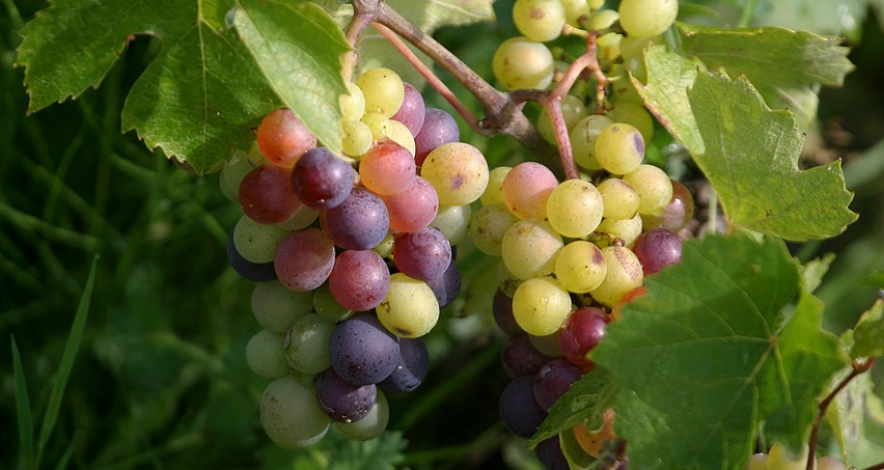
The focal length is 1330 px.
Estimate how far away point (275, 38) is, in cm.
28.8
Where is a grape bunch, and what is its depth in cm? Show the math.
Position in the image: (351, 254)
Edge pixels: (307, 444), (391, 71)
Size in pixels = √((391 − 307)² + (444 − 71)²) = 382 px
True size ≈ 8.6 cm
Distance from the camera = focal length × true size / size in pixels = 1330 × 8.6 / 382 = 29.9 cm
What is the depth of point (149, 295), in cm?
45.6
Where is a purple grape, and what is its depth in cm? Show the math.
Position in the image: (363, 350)
Edge pixels: (340, 323), (385, 378)
Size in pixels = √((385 − 340)² + (378 − 323)²) = 71 px
True size ≈ 1.6 cm
Distance from the camera = focal length × true size / size in pixels = 1330 × 1.6 / 71 = 30.0 cm
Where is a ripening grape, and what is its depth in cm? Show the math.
Position in the image: (456, 172)
Edge pixels: (430, 153), (482, 192)
Size in pixels = √((482 − 430)² + (192 − 153)²) = 65 px
True size ≈ 1.5 cm
Distance from the camera = focal length × true size / size in pixels = 1330 × 1.5 / 65 = 30.7 cm
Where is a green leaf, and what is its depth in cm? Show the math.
Position in the image: (773, 61)
Edge pixels: (682, 36), (841, 80)
Size in pixels = √((841 − 682)² + (80 − 36)²) = 165 px
True size ≈ 4.2 cm
Distance from the camera = focal length × true size / size in pixels = 1330 × 4.2 / 165 = 33.9 cm
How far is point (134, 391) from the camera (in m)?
0.445
